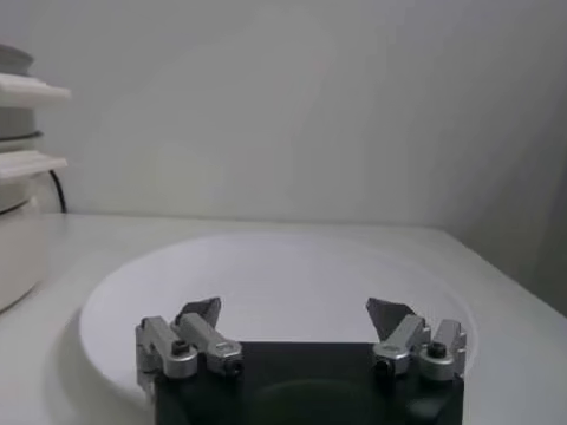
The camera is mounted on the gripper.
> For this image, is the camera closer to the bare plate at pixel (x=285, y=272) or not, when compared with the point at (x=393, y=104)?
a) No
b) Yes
b) Yes
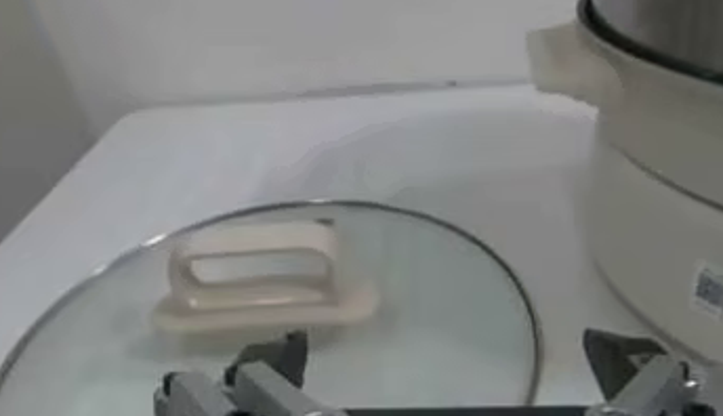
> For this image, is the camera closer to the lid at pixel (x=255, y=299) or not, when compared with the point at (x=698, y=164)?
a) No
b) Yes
a) No
